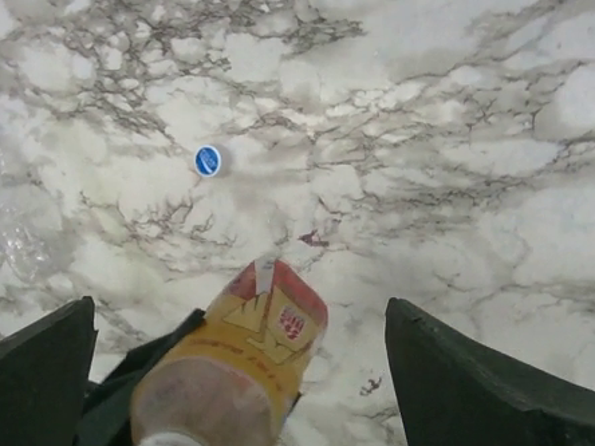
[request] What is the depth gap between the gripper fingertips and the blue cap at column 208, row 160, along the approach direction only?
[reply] about 282 millimeters
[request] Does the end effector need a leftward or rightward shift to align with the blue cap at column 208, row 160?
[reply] left
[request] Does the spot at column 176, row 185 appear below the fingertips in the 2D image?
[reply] no
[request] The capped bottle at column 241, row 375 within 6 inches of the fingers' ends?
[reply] yes
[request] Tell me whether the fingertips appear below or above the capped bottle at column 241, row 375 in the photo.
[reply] above
